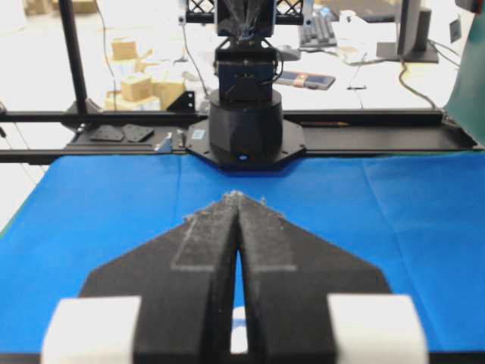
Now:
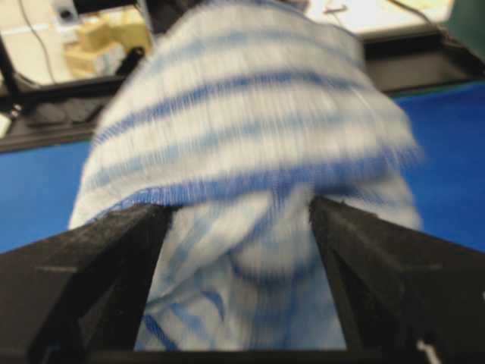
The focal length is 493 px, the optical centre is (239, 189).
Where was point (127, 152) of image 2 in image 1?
moved
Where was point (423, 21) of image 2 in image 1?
[430, 105]
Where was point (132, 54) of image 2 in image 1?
[184, 96]
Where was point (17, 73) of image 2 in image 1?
[87, 98]
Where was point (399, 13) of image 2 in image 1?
[411, 96]
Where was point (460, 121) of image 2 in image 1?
[447, 180]
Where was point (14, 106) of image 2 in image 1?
[81, 124]
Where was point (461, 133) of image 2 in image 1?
[446, 188]
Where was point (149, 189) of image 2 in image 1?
moved
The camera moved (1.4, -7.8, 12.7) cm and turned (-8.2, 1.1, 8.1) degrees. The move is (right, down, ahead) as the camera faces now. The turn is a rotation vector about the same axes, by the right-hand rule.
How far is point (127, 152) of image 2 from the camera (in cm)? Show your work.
In image 1: it moved, so can't triangulate
Depth ~ 14.1 cm
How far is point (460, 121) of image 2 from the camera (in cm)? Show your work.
In image 1: (447, 180)
Lens distortion: small
Without the rotation = (447, 180) rotated by (8.2, -1.1, -8.1) degrees = (431, 80)
Shift in y = 80 - 121 = -41 px
Pixels from centre = 80 - 189 = -109 px
Depth = (focal length * move down - pixels from centre * move ahead) / shift = (493 * (-7.8) - (-109) * 12.7) / (-41) = (-3845.4 - (-1384.3)) / (-41) = -2461.1 / (-41) = 60.0 cm
